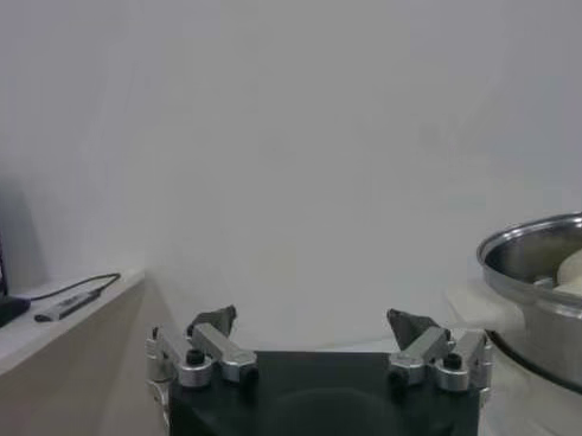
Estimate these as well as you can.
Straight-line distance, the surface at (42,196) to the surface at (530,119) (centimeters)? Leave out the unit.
87.2
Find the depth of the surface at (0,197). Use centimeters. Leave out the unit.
74.1
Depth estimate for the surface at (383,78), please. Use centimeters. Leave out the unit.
64.1
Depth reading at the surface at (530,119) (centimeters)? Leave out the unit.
62.6
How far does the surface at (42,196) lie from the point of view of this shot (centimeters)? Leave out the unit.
73.1
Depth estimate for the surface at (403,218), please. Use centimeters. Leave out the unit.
66.9
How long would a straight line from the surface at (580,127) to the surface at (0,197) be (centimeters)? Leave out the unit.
103.3
